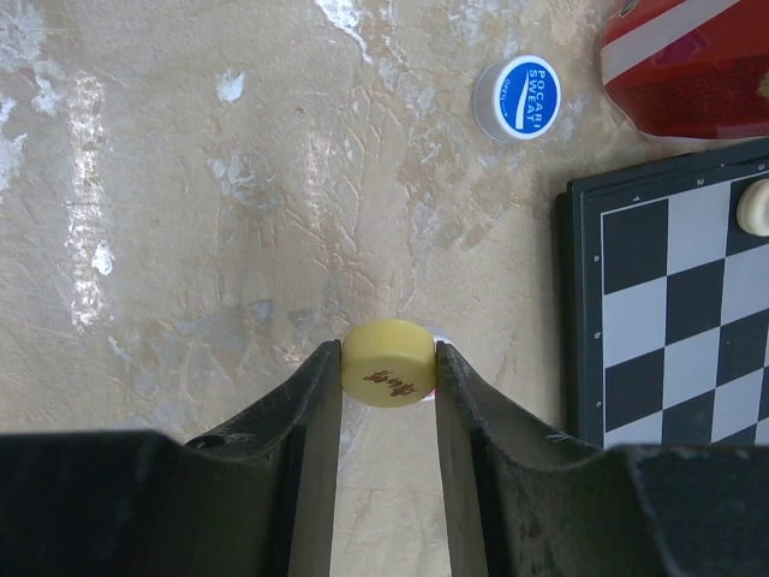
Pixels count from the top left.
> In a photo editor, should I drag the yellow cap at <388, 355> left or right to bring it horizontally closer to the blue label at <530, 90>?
right
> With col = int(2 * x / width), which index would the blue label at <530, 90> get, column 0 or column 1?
column 1
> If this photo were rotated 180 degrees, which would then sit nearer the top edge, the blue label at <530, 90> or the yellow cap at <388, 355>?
the yellow cap
